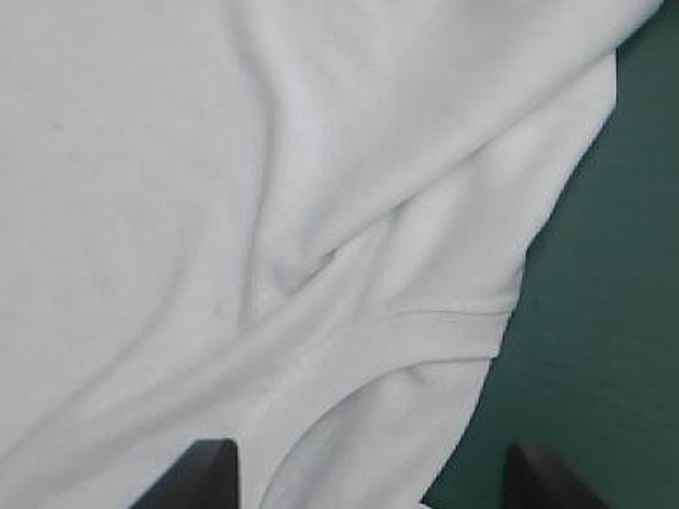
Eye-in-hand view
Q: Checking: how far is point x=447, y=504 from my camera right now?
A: 31.7 cm
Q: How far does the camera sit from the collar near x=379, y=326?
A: 32.8 cm
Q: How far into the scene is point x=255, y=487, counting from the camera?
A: 32.3 cm
